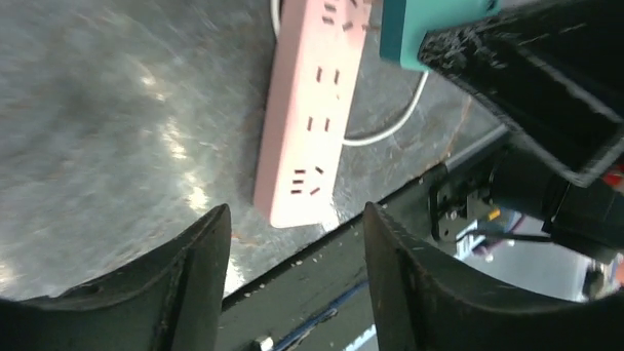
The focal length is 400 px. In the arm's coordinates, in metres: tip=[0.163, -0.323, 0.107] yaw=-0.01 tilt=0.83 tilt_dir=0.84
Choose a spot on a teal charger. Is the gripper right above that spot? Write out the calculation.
Teal charger: pixel (424, 0)
Spot straight below the gripper: (196, 158)
Offset right in the picture: about 0.069 m
Offset up in the picture: about 0.079 m
Picture right, in the arm's axes = (cos(yaw), sin(yaw)) = (cos(-0.01), sin(-0.01)) = (1.000, -0.010)
Picture up, in the arm's axes = (-sin(yaw), cos(yaw)) = (0.010, 1.000)
Move = offset right * picture right + offset up * picture up = 0.069 * (1.000, -0.010) + 0.079 * (0.010, 1.000) = (0.070, 0.078) m
Goal = tip + move = (0.163, -0.323) + (0.070, 0.078) = (0.233, -0.245) m
Length of the move = sqrt(0.070^2 + 0.078^2) = 0.105 m
Lined up (within 0.02 m)? 0.105 >= 0.02, so no
